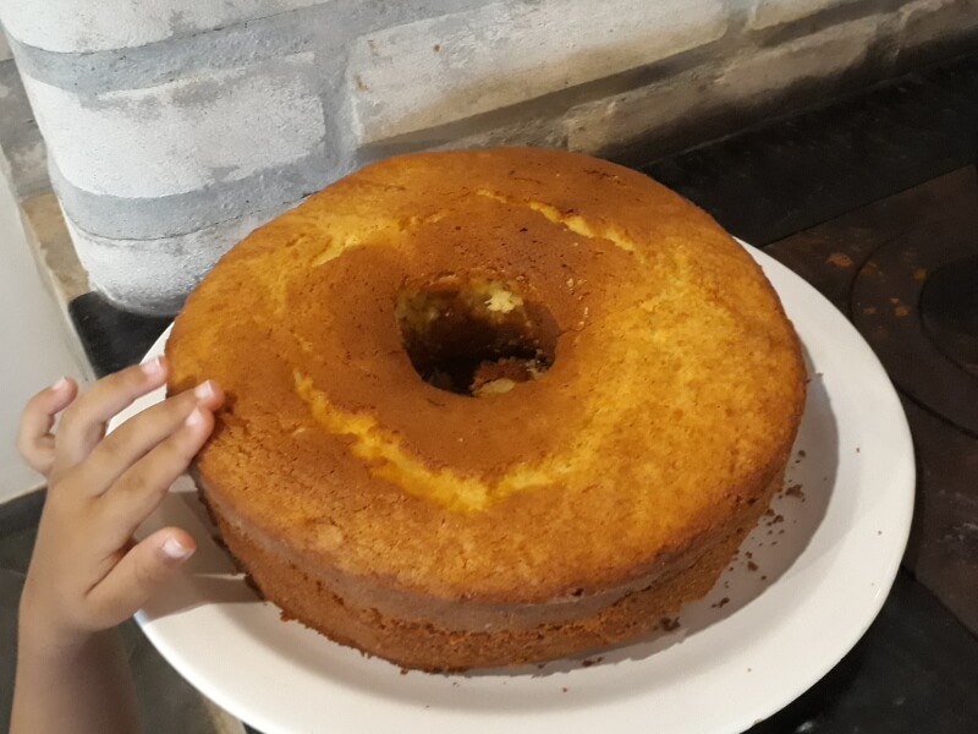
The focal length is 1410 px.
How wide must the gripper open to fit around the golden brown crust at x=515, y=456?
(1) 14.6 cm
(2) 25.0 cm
(2)
